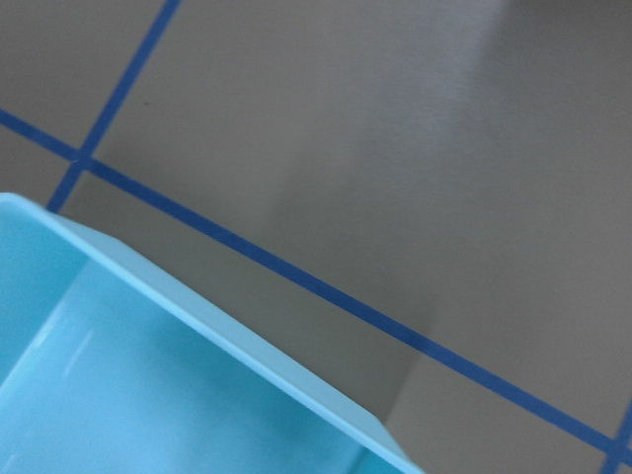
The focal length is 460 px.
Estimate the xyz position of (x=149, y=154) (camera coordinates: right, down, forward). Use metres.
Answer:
(-0.119, -0.058, 0.326)

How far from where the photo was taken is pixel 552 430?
30.3 centimetres

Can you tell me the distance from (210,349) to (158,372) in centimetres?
3.8

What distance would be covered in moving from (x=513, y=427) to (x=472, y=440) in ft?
0.094

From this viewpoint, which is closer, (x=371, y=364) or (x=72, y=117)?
(x=371, y=364)

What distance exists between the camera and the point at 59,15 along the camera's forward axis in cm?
34.0

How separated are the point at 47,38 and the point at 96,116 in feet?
0.241

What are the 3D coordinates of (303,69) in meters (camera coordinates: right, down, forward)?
(-0.009, -0.121, 0.332)

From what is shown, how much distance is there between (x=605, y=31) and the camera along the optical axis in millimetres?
332

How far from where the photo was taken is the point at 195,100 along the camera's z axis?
33.0 centimetres

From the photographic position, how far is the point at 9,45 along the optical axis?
33.8 centimetres

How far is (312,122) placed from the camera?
32.7 cm

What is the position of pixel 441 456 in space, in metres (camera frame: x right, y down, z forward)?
(0.083, 0.147, 0.302)

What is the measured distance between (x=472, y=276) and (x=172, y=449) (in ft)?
0.760

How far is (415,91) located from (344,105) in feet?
0.172

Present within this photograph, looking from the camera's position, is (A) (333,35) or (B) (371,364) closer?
(B) (371,364)

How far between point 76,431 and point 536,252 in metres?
0.333

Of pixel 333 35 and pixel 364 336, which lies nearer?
pixel 364 336

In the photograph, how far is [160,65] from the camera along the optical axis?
0.333 meters

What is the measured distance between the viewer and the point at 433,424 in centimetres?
30.4

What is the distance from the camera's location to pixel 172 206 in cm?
32.1
